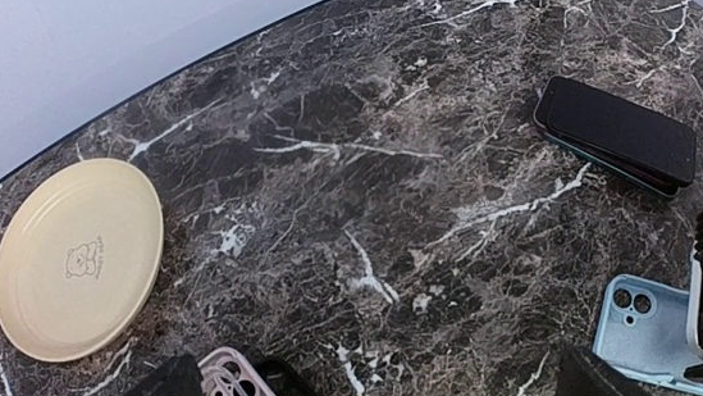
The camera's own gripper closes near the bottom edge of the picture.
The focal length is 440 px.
After going 400 mm forward, am I still short of the phone @ (646, 144)? Reply YES or NO.
Answer:
NO
distance from camera to the cream plate @ (80, 249), in millimeters? Number only.
Answer:
338
Lateral offset direction of the phone @ (646, 144) relative to the TCP: left or right?
Answer:
right
